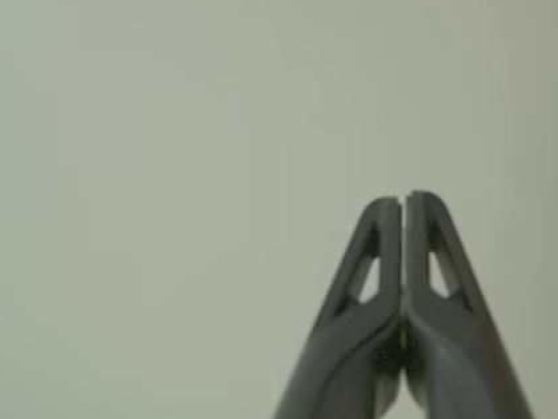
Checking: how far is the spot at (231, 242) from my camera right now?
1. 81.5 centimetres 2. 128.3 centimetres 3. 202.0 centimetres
1
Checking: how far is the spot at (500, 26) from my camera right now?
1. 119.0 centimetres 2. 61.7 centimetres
2
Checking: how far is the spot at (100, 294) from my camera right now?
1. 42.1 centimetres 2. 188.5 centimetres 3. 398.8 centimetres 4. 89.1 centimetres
4
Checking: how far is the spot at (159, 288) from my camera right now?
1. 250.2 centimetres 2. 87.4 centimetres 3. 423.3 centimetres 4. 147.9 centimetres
2
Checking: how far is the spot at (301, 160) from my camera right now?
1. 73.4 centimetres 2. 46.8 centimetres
1
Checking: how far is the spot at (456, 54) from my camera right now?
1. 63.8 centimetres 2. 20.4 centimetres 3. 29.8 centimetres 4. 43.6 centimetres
1
